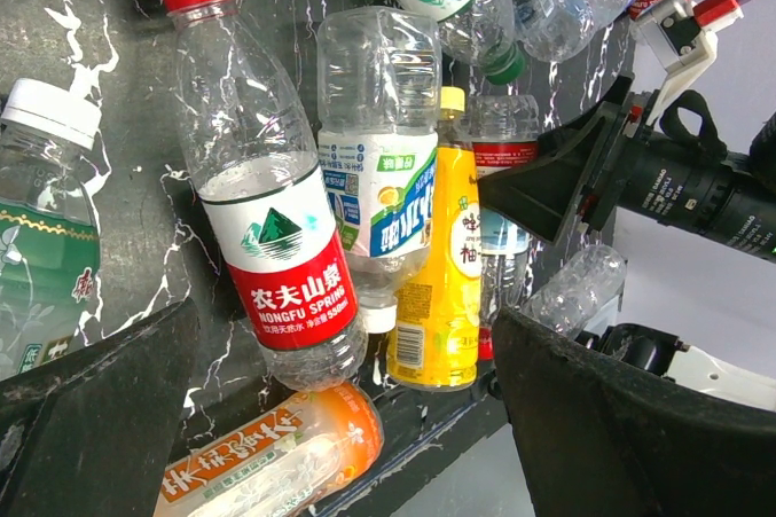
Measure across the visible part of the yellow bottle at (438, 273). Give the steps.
Real size ≈ 21.4 cm
Edges: (430, 390), (452, 87)
Apparent size = sqrt((452 - 430)^2 + (390 - 87)^2) = 304 px
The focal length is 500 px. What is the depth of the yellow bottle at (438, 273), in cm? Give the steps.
Distance from the camera = focal length * real size / apparent size = 500 * 21.4 / 304 = 35.2 cm
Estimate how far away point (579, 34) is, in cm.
42.2
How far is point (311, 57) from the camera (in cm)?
30.4
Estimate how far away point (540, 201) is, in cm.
35.0
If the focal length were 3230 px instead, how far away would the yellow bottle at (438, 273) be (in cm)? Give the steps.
Distance from the camera = focal length * real size / apparent size = 3230 * 21.4 / 304 = 227.4 cm
